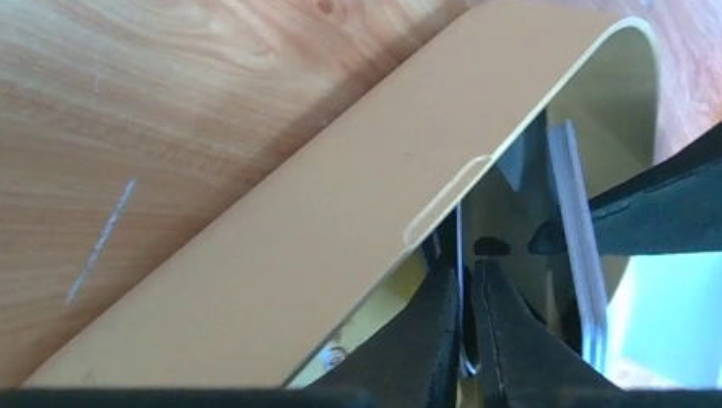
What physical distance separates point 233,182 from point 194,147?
1.2cm

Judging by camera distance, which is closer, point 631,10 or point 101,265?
point 101,265

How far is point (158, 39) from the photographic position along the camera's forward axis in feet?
0.399

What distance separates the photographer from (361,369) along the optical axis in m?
0.088

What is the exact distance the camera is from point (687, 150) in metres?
0.165

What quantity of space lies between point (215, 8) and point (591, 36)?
0.078 metres

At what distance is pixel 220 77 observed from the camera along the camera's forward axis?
0.437 ft

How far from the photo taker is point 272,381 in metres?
0.101

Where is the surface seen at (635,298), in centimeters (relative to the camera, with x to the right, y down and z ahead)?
(13.4, 4.7, 33.0)

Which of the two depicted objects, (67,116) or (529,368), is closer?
(529,368)

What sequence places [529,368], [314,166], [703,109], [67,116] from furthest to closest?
[703,109] > [314,166] > [67,116] > [529,368]

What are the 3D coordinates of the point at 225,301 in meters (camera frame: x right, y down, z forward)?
(-0.021, 0.015, 0.116)

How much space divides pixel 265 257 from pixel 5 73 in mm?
46

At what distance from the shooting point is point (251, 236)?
12.6 cm

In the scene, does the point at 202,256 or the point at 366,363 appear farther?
the point at 202,256

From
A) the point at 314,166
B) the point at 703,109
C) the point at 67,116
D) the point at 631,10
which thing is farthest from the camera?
the point at 703,109

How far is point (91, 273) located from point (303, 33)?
0.195 ft

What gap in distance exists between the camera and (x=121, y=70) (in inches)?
4.68

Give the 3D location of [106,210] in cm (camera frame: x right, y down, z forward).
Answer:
(-4.2, 0.1, 12.5)

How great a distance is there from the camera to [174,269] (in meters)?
0.126

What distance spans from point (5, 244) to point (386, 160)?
0.202 feet

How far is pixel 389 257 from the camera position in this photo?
11.3 centimetres
